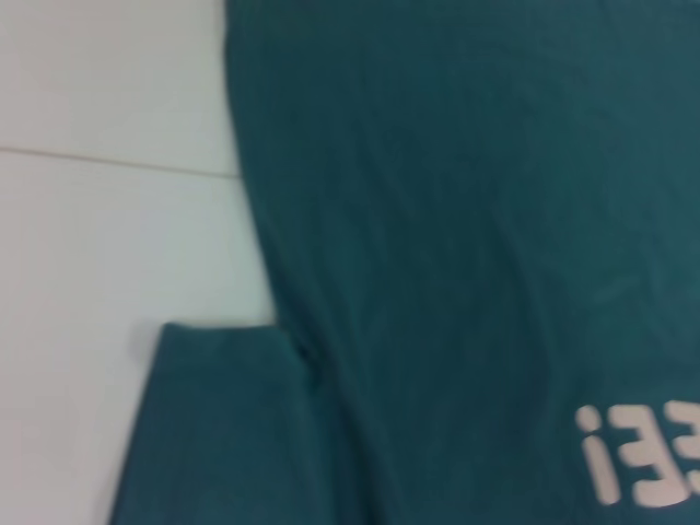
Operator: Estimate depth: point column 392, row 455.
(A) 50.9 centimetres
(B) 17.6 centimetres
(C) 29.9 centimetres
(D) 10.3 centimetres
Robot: (C)
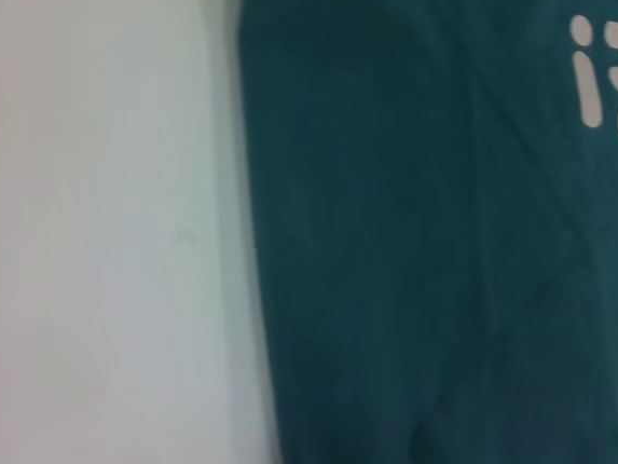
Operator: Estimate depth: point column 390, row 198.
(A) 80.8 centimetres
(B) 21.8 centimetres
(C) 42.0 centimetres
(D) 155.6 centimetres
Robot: (B)
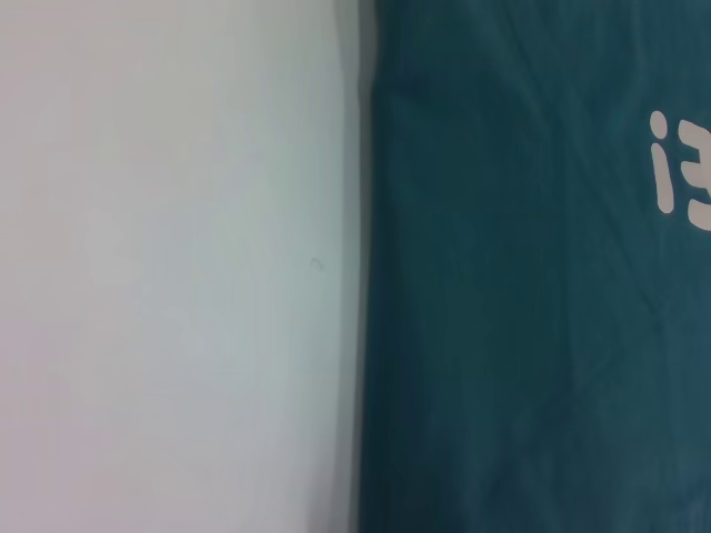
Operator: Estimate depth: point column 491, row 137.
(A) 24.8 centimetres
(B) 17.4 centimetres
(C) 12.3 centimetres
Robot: (A)
